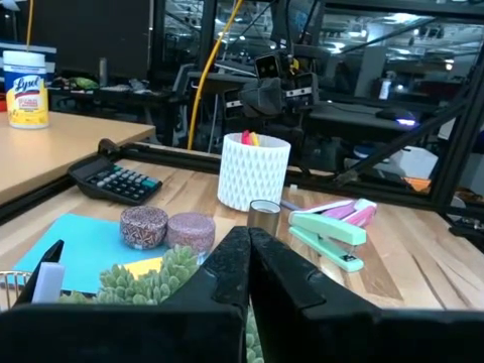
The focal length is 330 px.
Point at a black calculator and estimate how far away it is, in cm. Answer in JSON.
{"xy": [108, 182], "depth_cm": 58.1}
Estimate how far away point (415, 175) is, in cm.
81.1
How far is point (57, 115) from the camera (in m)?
1.23
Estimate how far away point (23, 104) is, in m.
0.95
